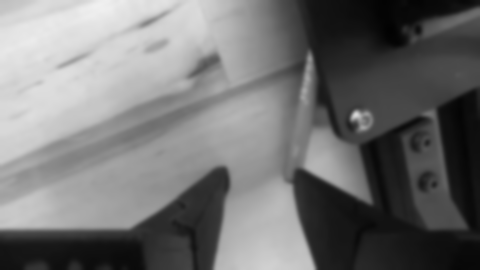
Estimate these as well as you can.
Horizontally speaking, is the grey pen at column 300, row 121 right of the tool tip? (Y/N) Y.
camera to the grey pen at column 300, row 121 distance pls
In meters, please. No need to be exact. 0.10 m.
